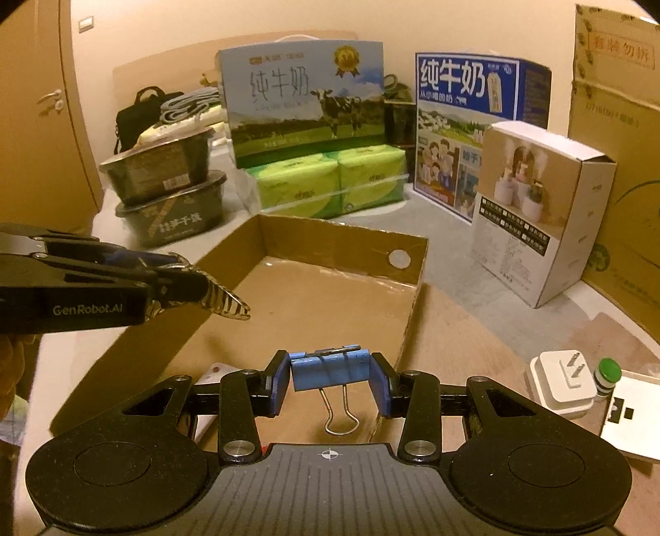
Looking at this photo, is the blue binder clip @ (330,369) or the white plug adapter @ (565,384) farther from where the picture was taken?
The white plug adapter.
Looking at this photo, is the surface at (445,101) or the surface at (397,105) farther from where the picture was taken?
The surface at (397,105).
Looking at this photo, is the surface at (289,307) or the surface at (98,184) farther from where the picture was taken?
The surface at (98,184).
Looking at this photo, is the surface at (268,25) or the surface at (380,239) farther from where the picture was taken?
The surface at (268,25).
So how far is the blue binder clip @ (330,369) from the surface at (445,101)?
46.7 cm.
how far is it the surface at (380,239) to the white plug adapter @ (565,384)
23.7 cm.
What's the range from the camera to the surface at (446,242)?
41.9 cm.
Report the point-to-point distance between the surface at (397,105) and the surface at (289,307).
43.8 cm.
